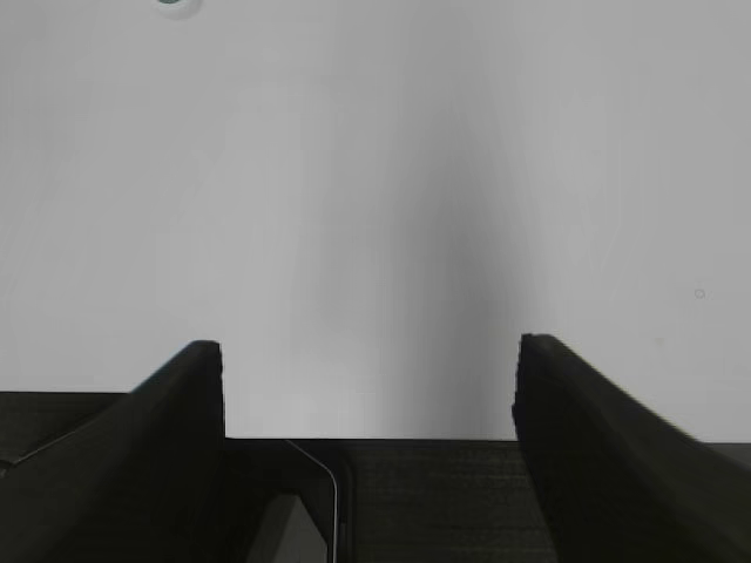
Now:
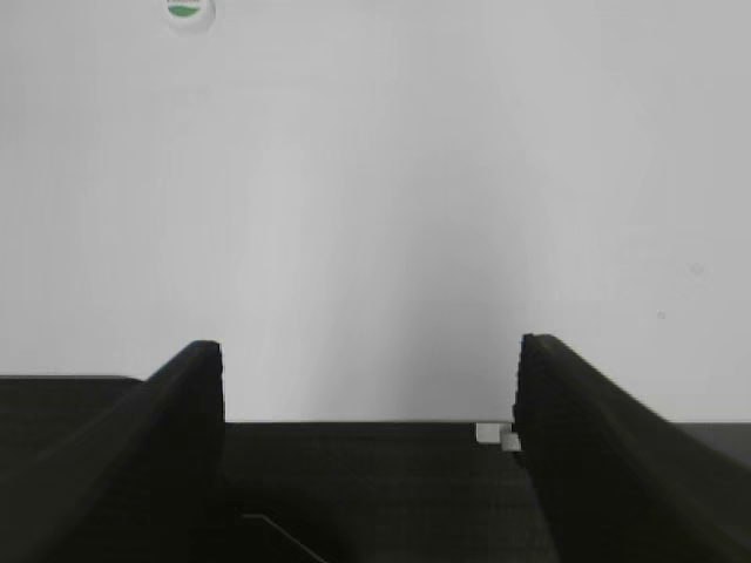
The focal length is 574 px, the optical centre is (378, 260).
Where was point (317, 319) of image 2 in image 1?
[317, 337]
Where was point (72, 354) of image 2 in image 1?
[73, 371]
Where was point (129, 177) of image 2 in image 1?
[113, 180]
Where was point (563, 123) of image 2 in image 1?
[584, 122]
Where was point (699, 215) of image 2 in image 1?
[716, 231]
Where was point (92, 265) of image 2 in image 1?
[83, 278]
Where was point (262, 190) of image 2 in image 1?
[256, 196]
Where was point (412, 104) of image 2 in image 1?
[419, 96]
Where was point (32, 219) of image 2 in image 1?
[14, 227]
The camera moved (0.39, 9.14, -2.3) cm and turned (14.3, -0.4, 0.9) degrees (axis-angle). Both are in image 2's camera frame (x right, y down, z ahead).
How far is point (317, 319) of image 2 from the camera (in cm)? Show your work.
Match in image 1: (317, 337)
Lens distortion: small
Corrected for the turn = (317, 337) rotated by (-14.3, 0.4, -0.9) degrees = (320, 492)
Parallax in y = 492 - 319 = 173 px
Pixels from centre = 492 - 260 = 232 px
Depth = (focal length * move down - pixels from centre * move ahead) / parallax = (574 * 9.14 - 232 * (-2.3)) / 173 = (5246.36 - (-533.6)) / 173 = 5779.96 / 173 = 33.4 cm
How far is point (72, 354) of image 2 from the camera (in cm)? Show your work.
Match in image 1: (73, 371)
Lens distortion: small
Corrected for the turn = (73, 371) rotated by (-14.3, 0.4, -0.9) degrees = (55, 535)
Parallax in y = 535 - 354 = 181 px
Pixels from centre = 535 - 260 = 275 px
Depth = (focal length * move down - pixels from centre * move ahead) / parallax = (574 * 9.14 - 275 * (-2.3)) / 181 = (5246.36 - (-632.5)) / 181 = 5878.86 / 181 = 32.5 cm
